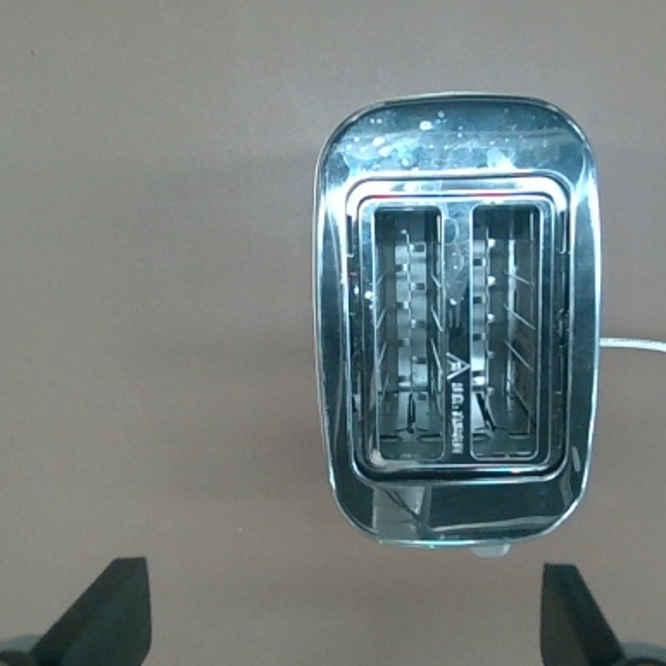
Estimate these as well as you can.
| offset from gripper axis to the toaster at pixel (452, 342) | right 1.7 inches, up 1.3 inches |
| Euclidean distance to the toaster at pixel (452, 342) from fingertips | 8.4 inches |
